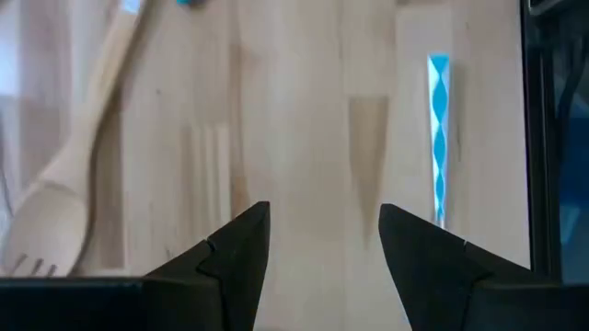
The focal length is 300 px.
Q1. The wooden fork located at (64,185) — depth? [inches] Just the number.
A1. 9.2

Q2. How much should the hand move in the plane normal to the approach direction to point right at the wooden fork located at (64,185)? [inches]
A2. left 7.6, then down 1.4

